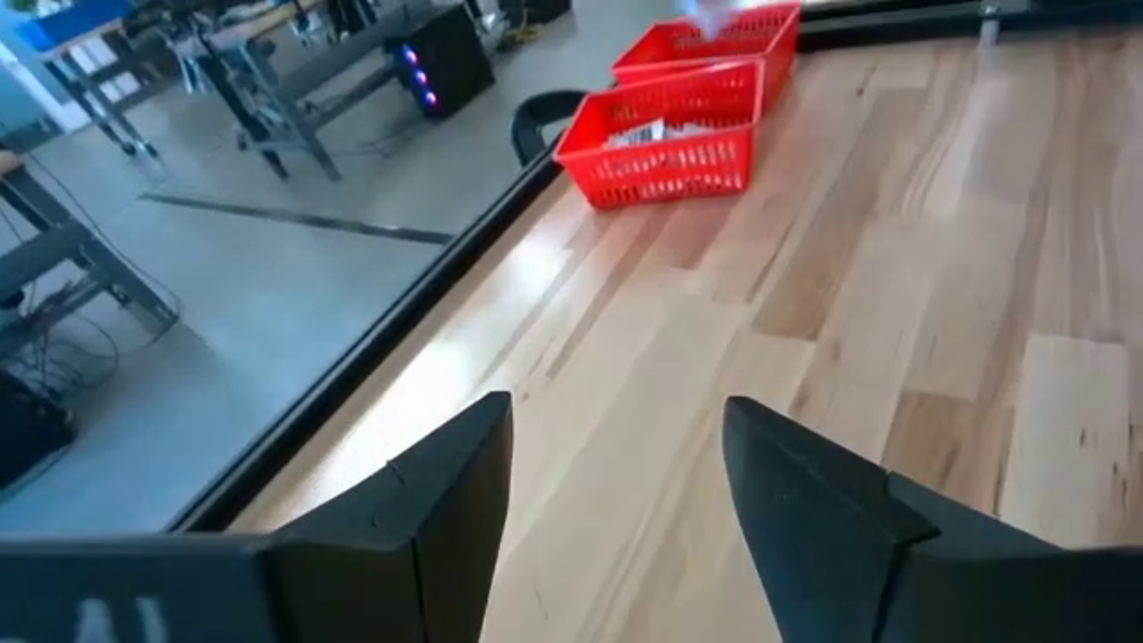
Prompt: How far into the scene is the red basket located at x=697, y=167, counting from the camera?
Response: Estimated at 41.9 cm.

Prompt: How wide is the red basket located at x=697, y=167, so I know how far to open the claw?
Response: Somewhere near 15.0 cm.

